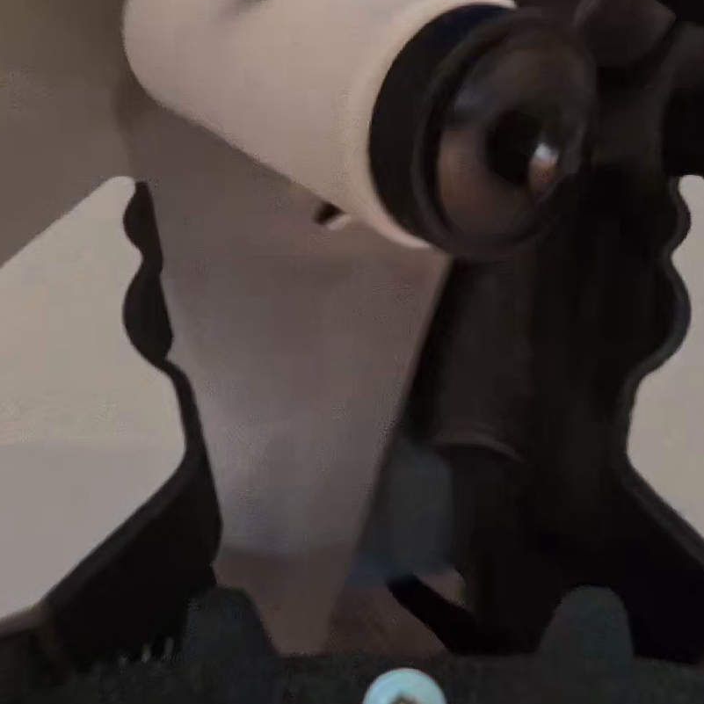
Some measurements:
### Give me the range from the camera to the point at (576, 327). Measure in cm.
approx. 58.2 cm

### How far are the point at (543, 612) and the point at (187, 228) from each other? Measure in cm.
approx. 39.5 cm

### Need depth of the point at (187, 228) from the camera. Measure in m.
approx. 0.386 m

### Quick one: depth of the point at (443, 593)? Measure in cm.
approx. 75.6 cm

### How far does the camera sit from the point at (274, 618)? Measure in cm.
approx. 45.2 cm

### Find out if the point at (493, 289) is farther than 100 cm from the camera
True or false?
false

